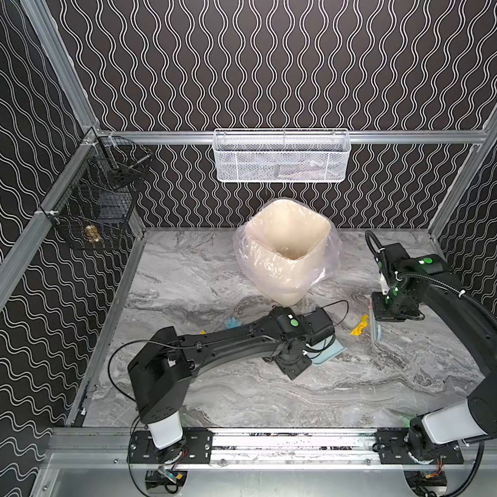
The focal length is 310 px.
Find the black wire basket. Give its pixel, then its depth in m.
(94, 203), 0.941 m
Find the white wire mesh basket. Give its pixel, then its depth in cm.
(273, 156), 104.4 cm
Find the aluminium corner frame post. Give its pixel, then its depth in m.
(50, 34), 0.733 m
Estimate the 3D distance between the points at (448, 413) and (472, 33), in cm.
88.4
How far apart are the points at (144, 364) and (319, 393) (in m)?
0.54
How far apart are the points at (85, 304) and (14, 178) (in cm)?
39.8
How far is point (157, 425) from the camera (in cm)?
55.7
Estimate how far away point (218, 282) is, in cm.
108.4
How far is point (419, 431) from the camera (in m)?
0.67
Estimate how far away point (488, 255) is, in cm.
95.3
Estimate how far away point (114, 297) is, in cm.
108.9
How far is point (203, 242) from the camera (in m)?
1.20
